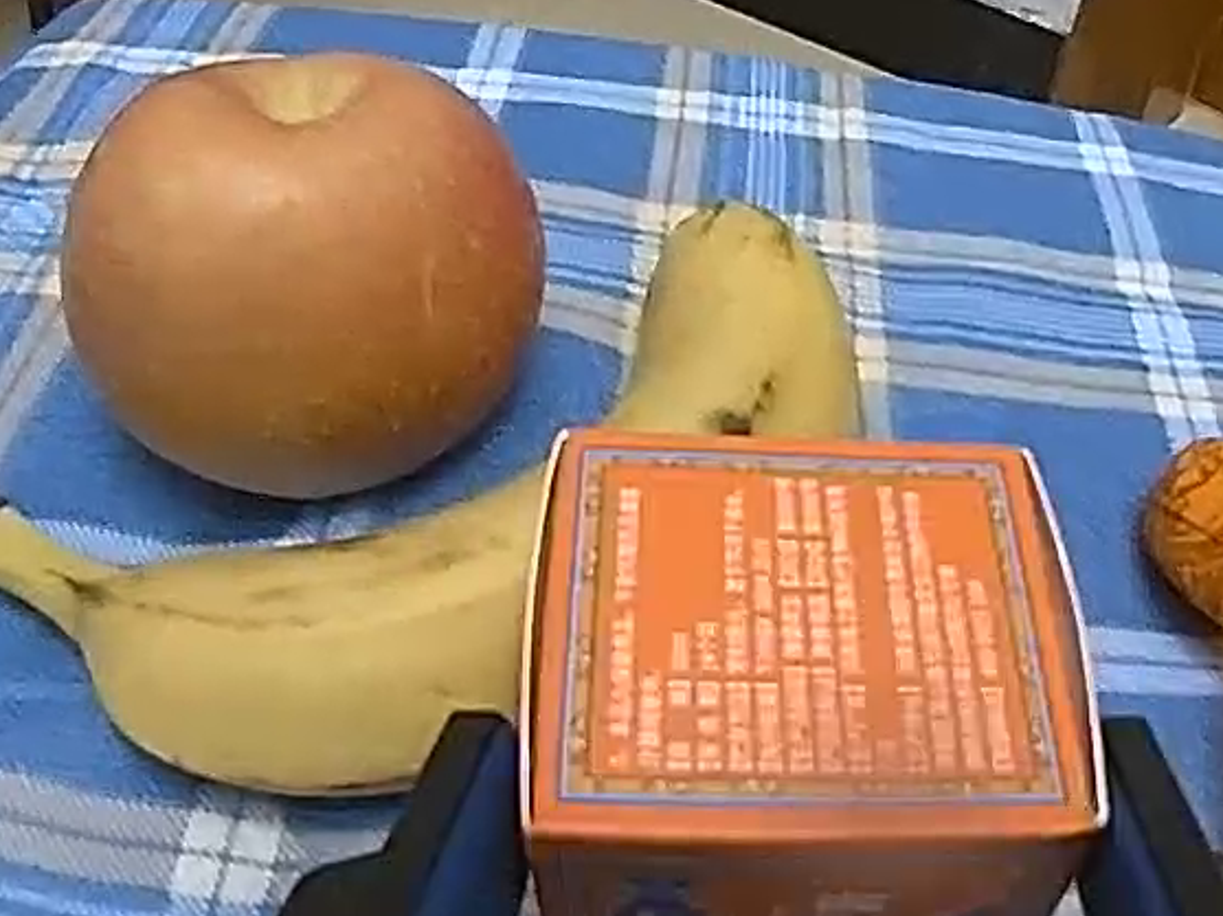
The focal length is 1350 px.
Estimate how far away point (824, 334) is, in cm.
20.9
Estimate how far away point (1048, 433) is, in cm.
24.4
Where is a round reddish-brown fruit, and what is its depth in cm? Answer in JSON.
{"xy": [299, 251], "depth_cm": 16.5}
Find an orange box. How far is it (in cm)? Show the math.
Position in the image: (811, 717)
Opposite edges: (521, 719), (1096, 744)
Apparent size = √((1096 - 521)² + (744 - 719)²) = 576 px
Real size ≈ 4.7 cm
Distance = focal length · real size / apparent size = 1350 · 4.7 / 576 = 11.0 cm
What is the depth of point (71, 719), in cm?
16.0
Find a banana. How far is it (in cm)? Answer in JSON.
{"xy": [286, 668], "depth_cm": 14.5}
